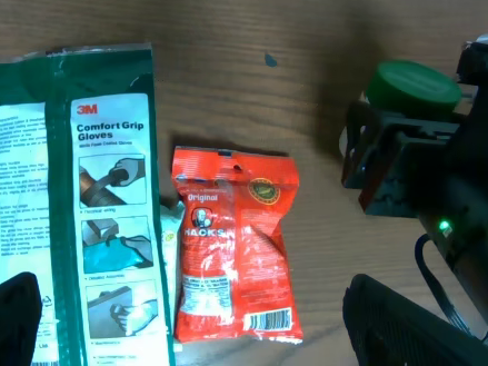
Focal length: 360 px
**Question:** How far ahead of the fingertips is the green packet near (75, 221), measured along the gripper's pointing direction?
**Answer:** ~15.1 centimetres.

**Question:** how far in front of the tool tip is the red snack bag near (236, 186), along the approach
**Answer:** ~19.3 centimetres.

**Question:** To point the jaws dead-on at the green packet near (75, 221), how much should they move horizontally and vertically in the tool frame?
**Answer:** Left: 8.5 centimetres; down: 8.2 centimetres.

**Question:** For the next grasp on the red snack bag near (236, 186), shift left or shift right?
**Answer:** Right.

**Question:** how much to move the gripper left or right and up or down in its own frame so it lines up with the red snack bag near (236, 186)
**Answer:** Right: 3.8 centimetres; down: 7.5 centimetres.

